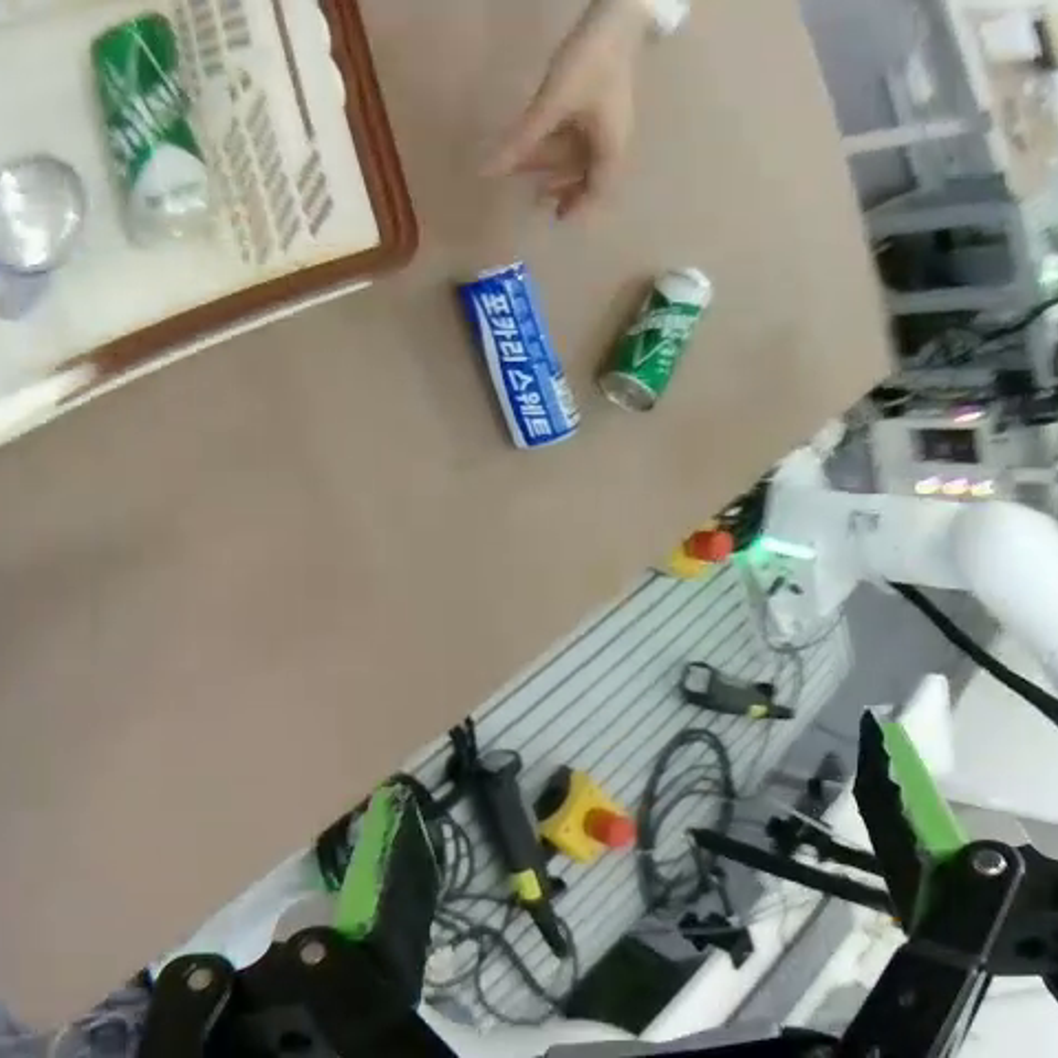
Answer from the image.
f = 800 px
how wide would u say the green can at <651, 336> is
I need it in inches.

2.1 inches.

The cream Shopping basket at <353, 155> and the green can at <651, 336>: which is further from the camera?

The green can.

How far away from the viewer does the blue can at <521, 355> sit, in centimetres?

55.5 centimetres.

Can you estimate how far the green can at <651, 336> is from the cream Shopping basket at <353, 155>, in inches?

15.0 inches.

